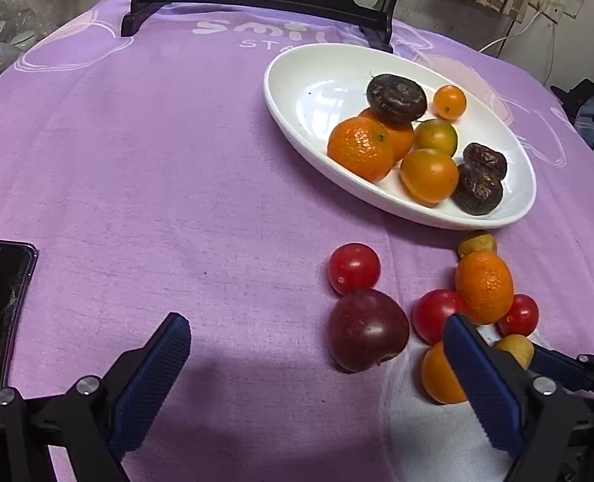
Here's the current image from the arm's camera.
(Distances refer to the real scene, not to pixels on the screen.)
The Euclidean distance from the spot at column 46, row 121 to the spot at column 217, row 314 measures 8.7 inches.
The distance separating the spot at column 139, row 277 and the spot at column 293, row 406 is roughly 4.0 inches.
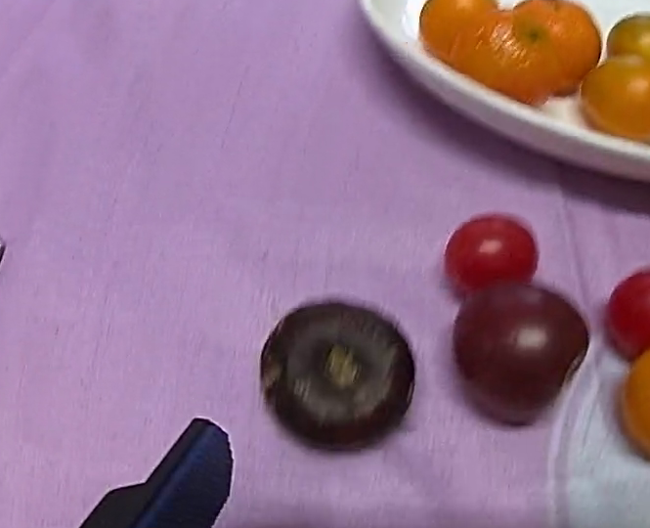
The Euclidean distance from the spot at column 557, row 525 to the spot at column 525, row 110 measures 5.4 inches.
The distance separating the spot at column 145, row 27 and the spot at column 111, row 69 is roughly 1.5 inches.
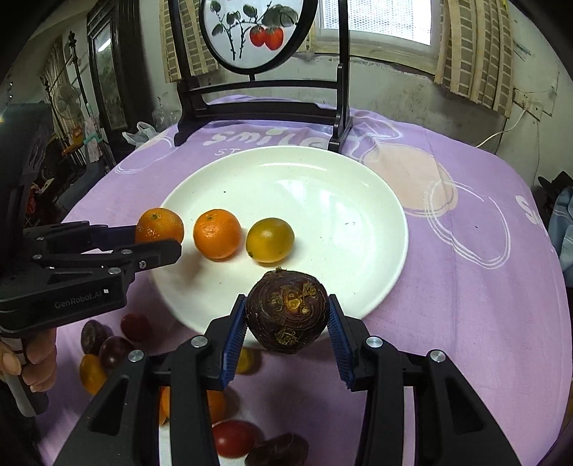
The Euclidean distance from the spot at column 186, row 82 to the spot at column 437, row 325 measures 23.3 inches.
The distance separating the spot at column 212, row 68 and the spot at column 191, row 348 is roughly 47.6 inches.
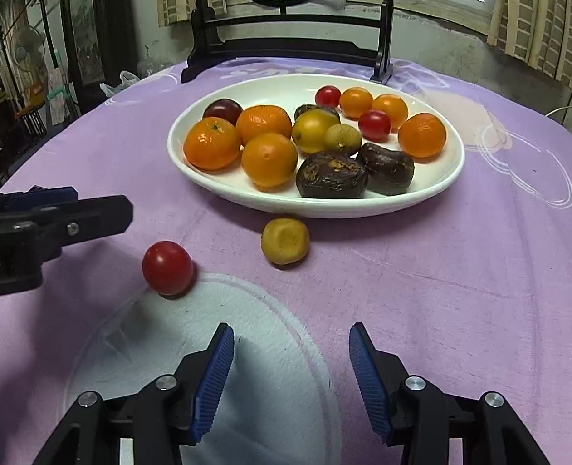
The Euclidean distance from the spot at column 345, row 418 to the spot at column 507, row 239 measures 6.9 inches.
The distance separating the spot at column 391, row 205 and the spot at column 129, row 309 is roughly 6.5 inches.
